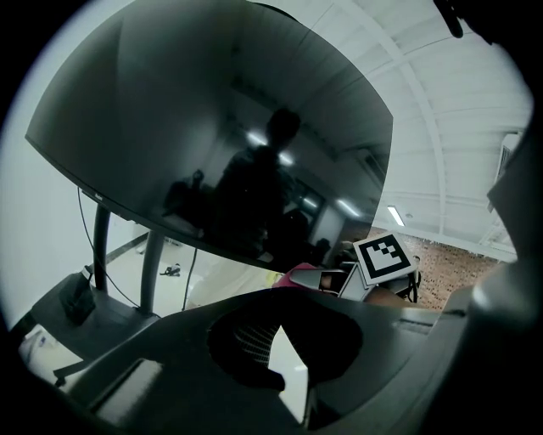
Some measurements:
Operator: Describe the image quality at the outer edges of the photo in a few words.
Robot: Dark, with curved fisheye distortion
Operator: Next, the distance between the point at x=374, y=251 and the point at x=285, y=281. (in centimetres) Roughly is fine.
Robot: The distance is about 15 cm.
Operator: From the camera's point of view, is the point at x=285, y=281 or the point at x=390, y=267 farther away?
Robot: It would be the point at x=285, y=281.
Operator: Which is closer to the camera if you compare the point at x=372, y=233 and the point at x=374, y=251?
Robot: Going with the point at x=374, y=251.
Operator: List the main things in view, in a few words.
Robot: Large screen, square black-and-white marker, dark gripper parts, cables, stand legs
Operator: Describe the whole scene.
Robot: A wide-angle wrist camera looks past dark gripper parts at a large, glossy black screen that reflects a person's silhouette and ceiling lights. A square black-and-white marker is held up on the right, in front of a speckled brown surface. The room around it has pale walls and a white ceiling.
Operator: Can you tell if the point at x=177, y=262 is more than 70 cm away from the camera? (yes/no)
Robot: yes
